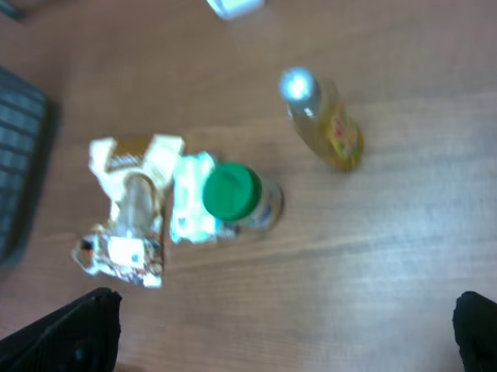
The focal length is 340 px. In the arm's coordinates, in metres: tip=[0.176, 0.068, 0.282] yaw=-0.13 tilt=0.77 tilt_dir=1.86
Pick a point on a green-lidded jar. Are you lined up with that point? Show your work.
Green-lidded jar: pixel (242, 197)
Going straight down, the gripper lands at: (395, 283)
Offset right in the picture ≈ -0.145 m
Offset up in the picture ≈ 0.088 m
Picture right, in the arm's axes = (cos(yaw), sin(yaw)) = (cos(-0.13), sin(-0.13)) = (0.992, -0.130)
Picture up, in the arm's axes = (-sin(yaw), cos(yaw)) = (0.130, 0.992)
Move = offset right · picture right + offset up · picture up = -0.145 · (0.992, -0.130) + 0.088 · (0.130, 0.992) = (-0.132, 0.106) m
New position = tip + move = (0.176, 0.068) + (-0.132, 0.106) = (0.044, 0.174) m
Distance to move = √((-0.132)² + 0.106²) = 0.169 m
Lined up (within 0.02 m)? 0.169 ≥ 0.02, so no
